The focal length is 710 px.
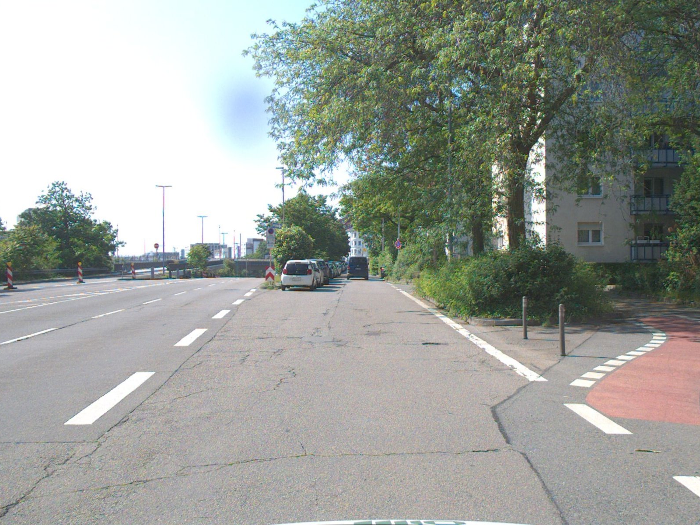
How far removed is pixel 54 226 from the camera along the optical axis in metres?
77.1

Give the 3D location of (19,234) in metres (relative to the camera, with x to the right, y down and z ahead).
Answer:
(-28.75, -2.30, 62.35)

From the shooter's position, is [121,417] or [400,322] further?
[400,322]

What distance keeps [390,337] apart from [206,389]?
243 inches

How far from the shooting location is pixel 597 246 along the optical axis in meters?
42.1

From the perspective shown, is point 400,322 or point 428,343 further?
point 400,322

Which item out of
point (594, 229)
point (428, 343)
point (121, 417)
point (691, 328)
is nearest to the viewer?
point (121, 417)

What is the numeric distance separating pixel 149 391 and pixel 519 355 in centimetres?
587

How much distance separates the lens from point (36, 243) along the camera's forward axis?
6448 cm

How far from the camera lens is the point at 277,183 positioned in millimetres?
22468

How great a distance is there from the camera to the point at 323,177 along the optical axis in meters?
24.2

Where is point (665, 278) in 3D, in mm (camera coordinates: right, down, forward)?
(11297, 551, 24946)

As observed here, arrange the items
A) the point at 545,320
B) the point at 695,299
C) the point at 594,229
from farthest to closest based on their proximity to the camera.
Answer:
1. the point at 594,229
2. the point at 695,299
3. the point at 545,320

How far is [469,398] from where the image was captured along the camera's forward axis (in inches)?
303

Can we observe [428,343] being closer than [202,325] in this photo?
Yes

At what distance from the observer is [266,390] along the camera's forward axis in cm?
812

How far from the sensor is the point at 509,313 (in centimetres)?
1718

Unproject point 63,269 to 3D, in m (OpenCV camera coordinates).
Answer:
(-30.01, 0.67, 75.09)

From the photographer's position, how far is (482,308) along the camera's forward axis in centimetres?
1772

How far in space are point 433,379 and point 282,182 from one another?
47.4 ft

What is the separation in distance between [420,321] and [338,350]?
5851 millimetres

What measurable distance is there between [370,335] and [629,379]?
19.8 feet

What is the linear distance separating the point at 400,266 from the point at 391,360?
41.5 metres
